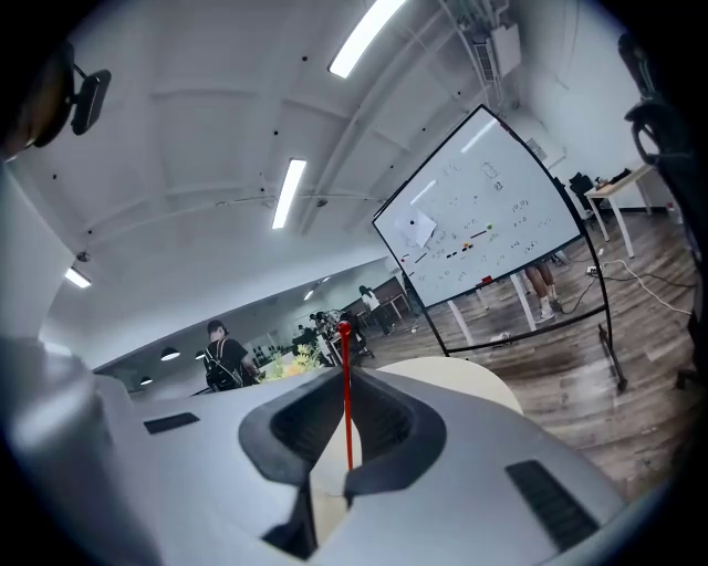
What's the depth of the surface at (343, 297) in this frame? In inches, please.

186.4 in

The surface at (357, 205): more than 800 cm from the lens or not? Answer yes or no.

No

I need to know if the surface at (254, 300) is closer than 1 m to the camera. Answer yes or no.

No

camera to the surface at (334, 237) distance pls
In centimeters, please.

439.0 cm

